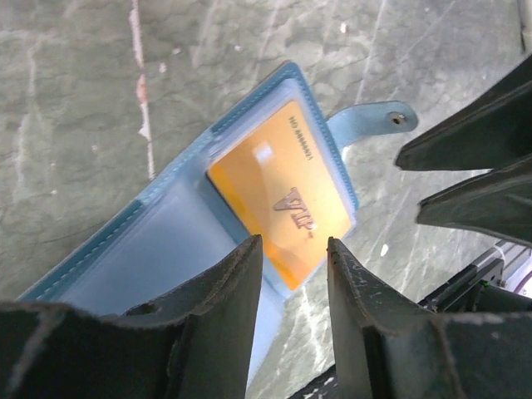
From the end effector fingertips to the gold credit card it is 3.5 centimetres.
